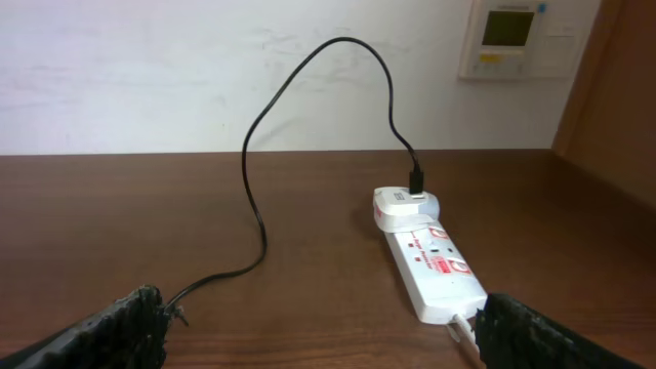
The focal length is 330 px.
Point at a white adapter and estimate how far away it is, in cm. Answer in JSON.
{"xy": [445, 290], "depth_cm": 29.6}
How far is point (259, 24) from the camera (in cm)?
52.2
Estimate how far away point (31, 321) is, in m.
0.285
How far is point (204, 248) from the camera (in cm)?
37.6
